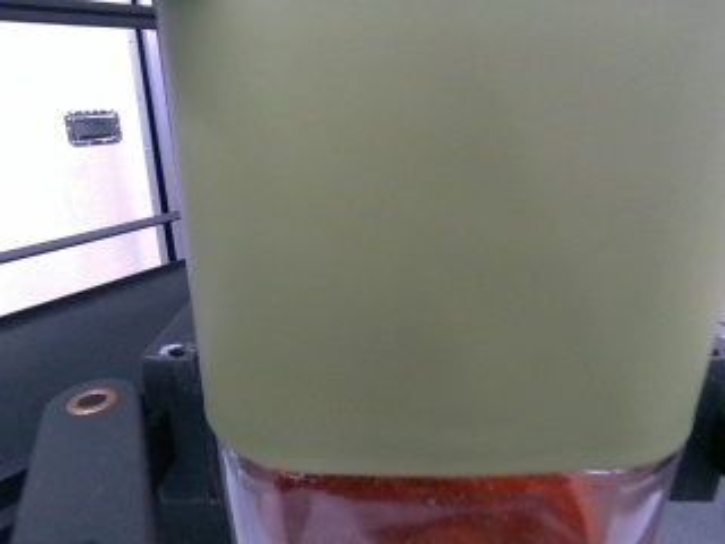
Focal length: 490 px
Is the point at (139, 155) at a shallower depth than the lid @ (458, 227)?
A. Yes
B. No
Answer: B
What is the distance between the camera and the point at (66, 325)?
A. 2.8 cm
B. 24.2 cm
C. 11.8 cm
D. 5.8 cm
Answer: B
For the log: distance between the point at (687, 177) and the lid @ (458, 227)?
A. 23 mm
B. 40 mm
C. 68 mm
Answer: A
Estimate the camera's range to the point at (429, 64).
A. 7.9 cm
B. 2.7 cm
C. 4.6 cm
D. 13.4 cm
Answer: C
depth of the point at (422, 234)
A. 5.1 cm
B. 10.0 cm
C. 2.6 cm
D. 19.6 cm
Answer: A
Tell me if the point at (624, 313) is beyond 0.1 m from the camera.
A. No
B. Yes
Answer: A
